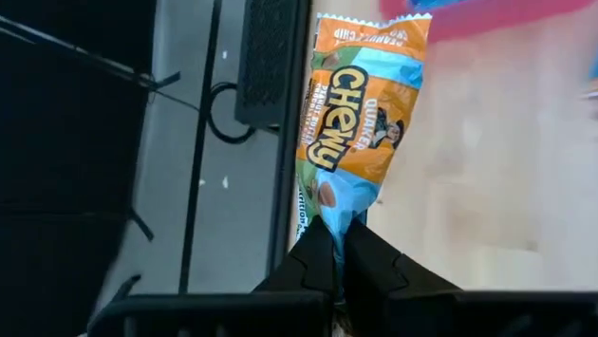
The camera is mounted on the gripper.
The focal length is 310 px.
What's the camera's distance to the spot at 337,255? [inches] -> I'd say 3.5 inches.
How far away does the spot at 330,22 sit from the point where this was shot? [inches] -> Depth: 3.8 inches.
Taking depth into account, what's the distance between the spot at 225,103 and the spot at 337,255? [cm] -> Somewhere around 153.8 centimetres.
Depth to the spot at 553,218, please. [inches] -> 10.2 inches.
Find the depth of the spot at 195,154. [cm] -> It's about 173.1 centimetres away.
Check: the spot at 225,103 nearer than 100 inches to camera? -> yep
